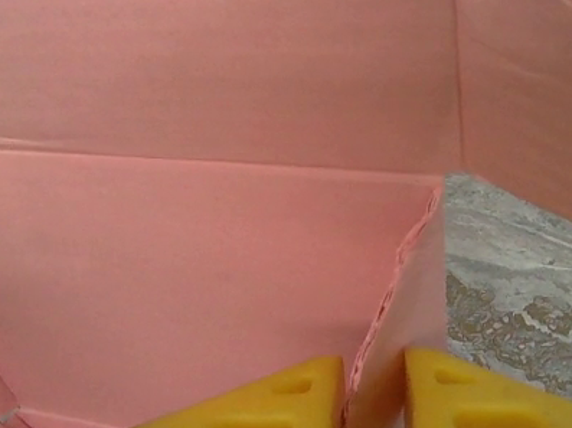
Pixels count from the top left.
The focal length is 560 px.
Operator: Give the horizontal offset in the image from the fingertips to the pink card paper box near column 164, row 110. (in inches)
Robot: 1.3 in to the left to line up with the pink card paper box near column 164, row 110.
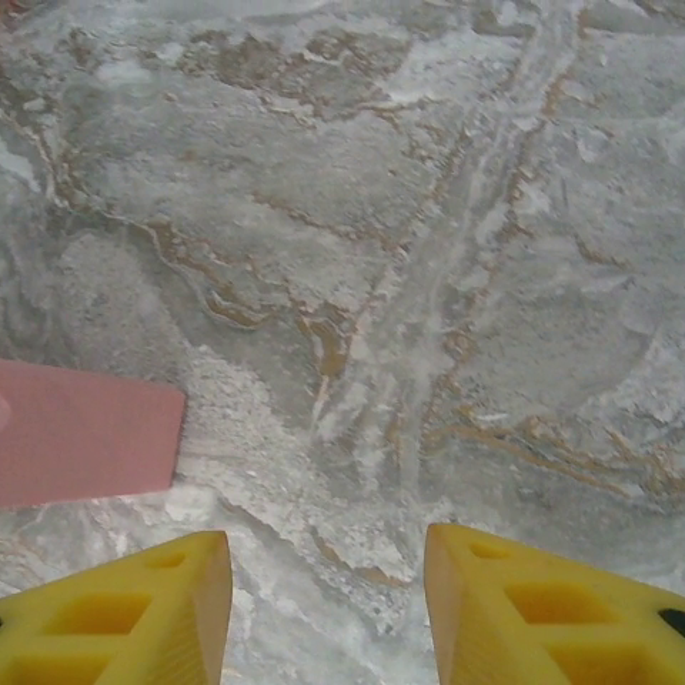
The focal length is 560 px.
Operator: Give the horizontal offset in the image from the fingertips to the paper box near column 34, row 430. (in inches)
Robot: 3.4 in to the left to line up with the paper box near column 34, row 430.
